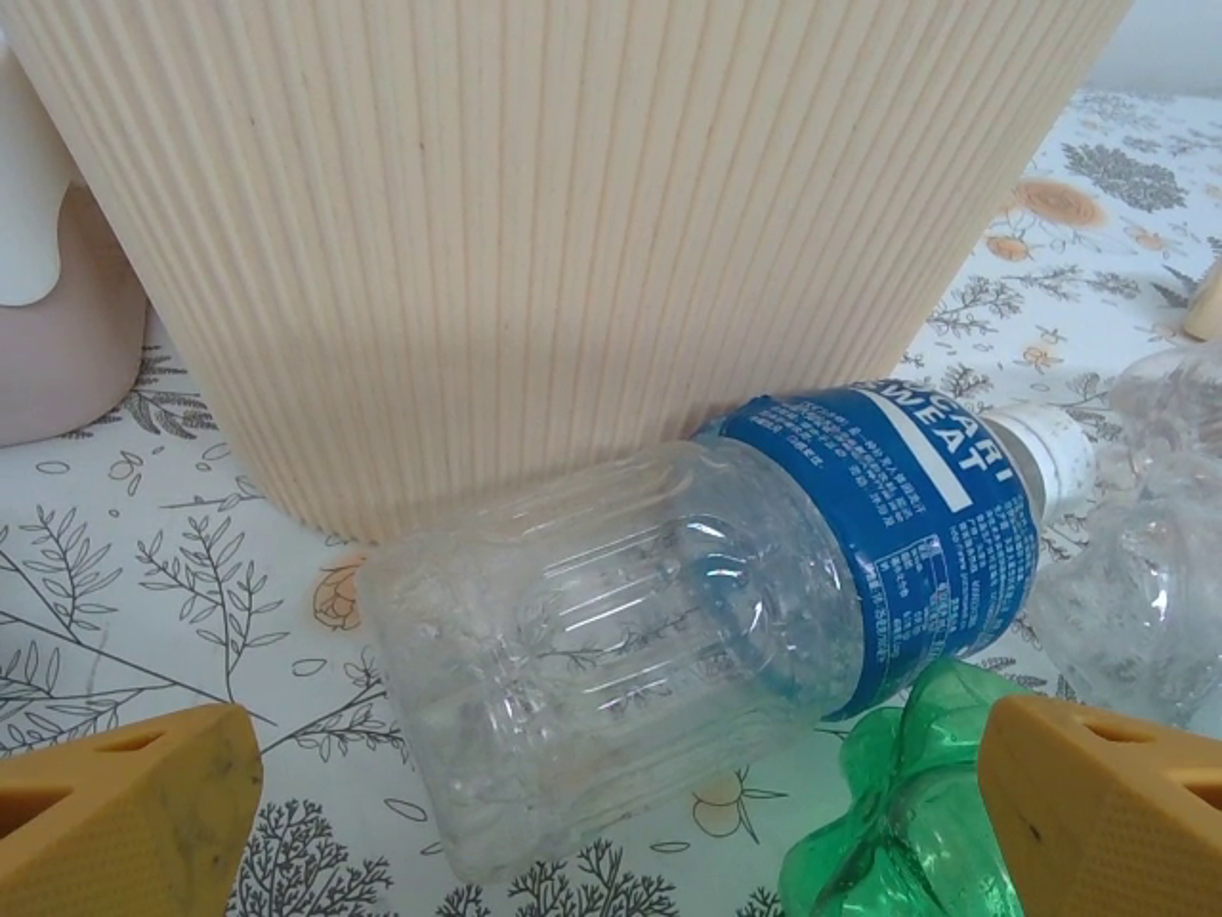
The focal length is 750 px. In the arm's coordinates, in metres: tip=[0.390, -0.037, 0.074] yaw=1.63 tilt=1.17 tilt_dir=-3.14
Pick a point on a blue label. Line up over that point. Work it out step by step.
Blue label: pixel (909, 532)
Where the gripper would land: (578, 873)
Gap right in the image ≈ 0.053 m
Gap up in the image ≈ 0.041 m
Image right, in the arm's axes = (cos(yaw), sin(yaw)) = (cos(1.63), sin(1.63)) = (-0.059, 0.998)
Image up, in the arm's axes = (-sin(yaw), cos(yaw)) = (-0.998, -0.059)
Move = gap right × image right + gap up × image up = 0.053 × (-0.059, 0.998) + 0.041 × (-0.998, -0.059) = (-0.044, 0.050) m
New position = tip + move = (0.390, -0.037) + (-0.044, 0.050) = (0.346, 0.013) m
Distance to move = √((-0.044)² + 0.050²) = 0.067 m
Lined up before the move (within 0.02 m)? 0.067 ≥ 0.02, so no
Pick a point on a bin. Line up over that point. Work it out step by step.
Bin: pixel (575, 230)
Where the gripper would land: (578, 873)
Gap right in the image ≈ -0.009 m
Gap up in the image ≈ 0.072 m
Image right, in the arm's axes = (cos(yaw), sin(yaw)) = (cos(1.63), sin(1.63)) = (-0.059, 0.998)
Image up, in the arm's axes = (-sin(yaw), cos(yaw)) = (-0.998, -0.059)
Move = gap right × image right + gap up × image up = -0.009 × (-0.059, 0.998) + 0.072 × (-0.998, -0.059) = (-0.071, -0.013) m
New position = tip + move = (0.390, -0.037) + (-0.071, -0.013) = (0.319, -0.050) m
Distance to move = √((-0.071)² + (-0.013)²) = 0.072 m
Lined up before the move (within 0.02 m)? 0.072 ≥ 0.02, so no
